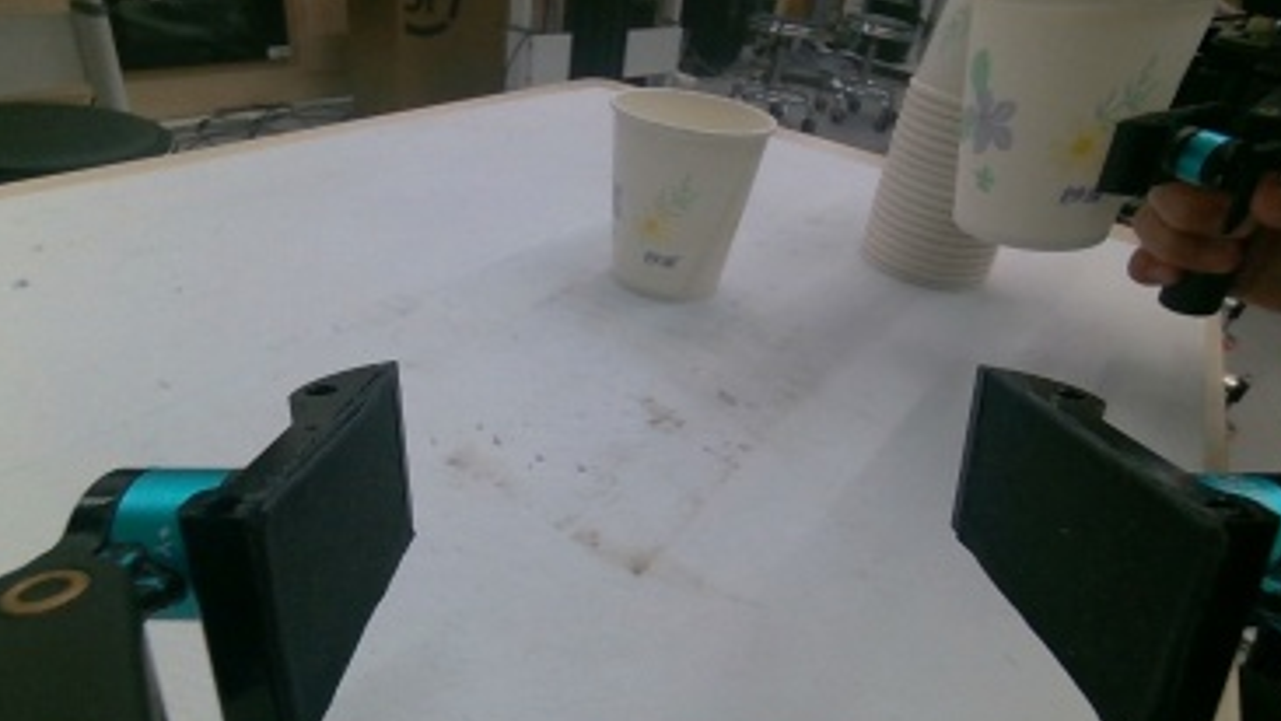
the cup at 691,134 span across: 6 cm.
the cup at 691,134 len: 10 cm.
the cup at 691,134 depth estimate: 31 cm.
